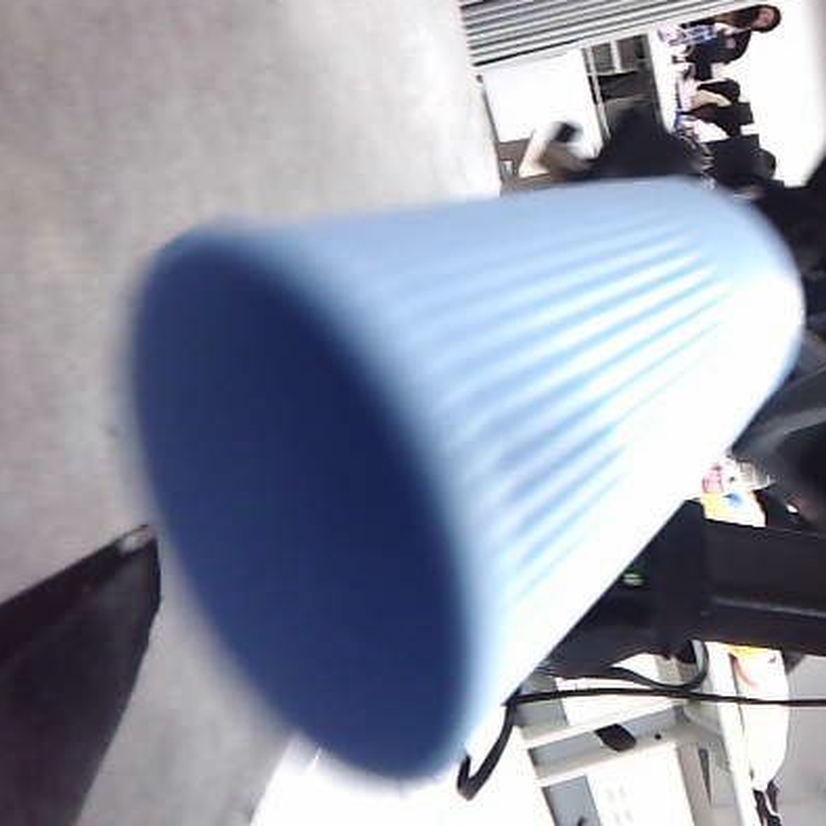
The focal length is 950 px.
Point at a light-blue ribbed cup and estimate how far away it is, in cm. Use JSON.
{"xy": [423, 423], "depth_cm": 9.3}
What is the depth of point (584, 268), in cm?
12.7
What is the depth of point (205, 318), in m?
0.10
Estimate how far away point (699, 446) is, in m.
0.14
